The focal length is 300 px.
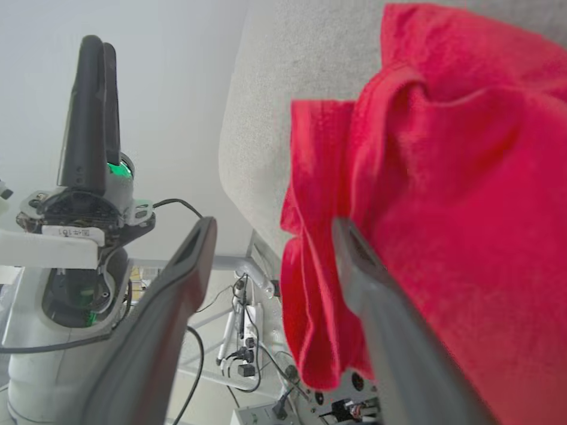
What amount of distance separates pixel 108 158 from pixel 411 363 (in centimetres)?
18.7

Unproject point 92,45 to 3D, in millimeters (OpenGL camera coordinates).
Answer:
(-107, 94, -156)

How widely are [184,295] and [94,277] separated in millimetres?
174

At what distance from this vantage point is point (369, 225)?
12.6 cm

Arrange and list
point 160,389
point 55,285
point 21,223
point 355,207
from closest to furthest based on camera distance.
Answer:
point 160,389, point 355,207, point 21,223, point 55,285

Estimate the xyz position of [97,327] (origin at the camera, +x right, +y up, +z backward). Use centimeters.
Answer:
(-14.0, -8.7, -21.4)

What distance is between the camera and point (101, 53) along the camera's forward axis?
159mm

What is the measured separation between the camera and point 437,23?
11.8 cm

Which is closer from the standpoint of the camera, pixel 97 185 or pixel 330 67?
pixel 97 185

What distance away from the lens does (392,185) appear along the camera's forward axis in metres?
0.12

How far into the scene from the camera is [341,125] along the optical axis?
12.5cm

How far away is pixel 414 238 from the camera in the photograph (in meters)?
0.12

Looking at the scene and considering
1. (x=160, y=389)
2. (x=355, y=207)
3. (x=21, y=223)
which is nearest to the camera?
(x=160, y=389)

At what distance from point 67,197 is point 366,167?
0.542ft

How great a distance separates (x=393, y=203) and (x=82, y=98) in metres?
0.17

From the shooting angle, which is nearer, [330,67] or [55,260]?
[55,260]

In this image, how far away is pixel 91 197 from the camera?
0.559ft

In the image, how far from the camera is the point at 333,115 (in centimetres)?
12.5

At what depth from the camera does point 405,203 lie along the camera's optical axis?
4.86 inches

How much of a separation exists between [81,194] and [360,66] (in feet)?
0.61

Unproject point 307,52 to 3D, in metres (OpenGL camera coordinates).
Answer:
(0.019, 0.131, -0.236)

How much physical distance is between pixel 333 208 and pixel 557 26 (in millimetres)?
100

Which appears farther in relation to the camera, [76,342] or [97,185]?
[76,342]
